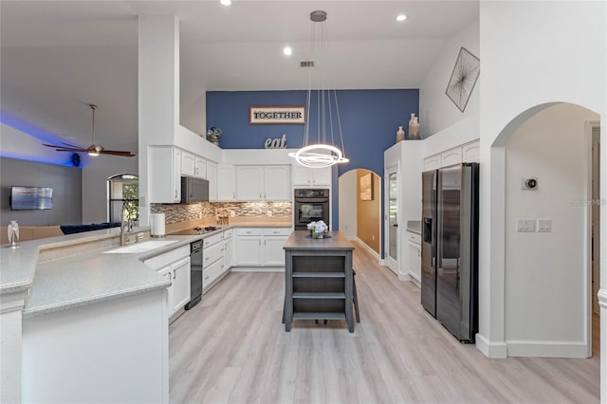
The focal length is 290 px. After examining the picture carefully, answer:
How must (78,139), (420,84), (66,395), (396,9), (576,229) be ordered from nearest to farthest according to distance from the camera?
(66,395), (576,229), (396,9), (420,84), (78,139)

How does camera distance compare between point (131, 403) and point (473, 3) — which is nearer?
point (131, 403)

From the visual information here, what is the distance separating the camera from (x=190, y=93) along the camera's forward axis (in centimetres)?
626

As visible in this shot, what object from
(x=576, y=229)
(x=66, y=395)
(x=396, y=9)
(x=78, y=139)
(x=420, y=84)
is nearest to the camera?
(x=66, y=395)

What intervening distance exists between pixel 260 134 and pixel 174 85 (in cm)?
262

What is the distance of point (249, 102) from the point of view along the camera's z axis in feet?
20.8

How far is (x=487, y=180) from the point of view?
106 inches

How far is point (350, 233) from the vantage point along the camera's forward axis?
9906 mm

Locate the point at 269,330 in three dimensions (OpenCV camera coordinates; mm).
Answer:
(-359, 1370, 3135)

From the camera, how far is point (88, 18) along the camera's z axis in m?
3.68

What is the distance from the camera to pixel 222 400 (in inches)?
80.6

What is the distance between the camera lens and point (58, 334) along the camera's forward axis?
1484mm

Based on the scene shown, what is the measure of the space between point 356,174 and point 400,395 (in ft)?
25.9

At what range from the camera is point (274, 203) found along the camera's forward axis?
6.26 metres

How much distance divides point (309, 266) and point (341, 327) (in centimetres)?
75

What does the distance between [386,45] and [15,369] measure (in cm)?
557

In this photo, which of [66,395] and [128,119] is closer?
[66,395]

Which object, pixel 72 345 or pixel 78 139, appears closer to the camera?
pixel 72 345

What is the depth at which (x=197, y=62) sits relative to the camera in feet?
17.0

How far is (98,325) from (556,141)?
3.72 metres

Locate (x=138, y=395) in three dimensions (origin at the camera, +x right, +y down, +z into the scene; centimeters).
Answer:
(-96, 113, 171)

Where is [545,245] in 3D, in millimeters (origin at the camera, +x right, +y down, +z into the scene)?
(2163, 385, 2625)

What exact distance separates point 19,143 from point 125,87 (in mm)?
3850
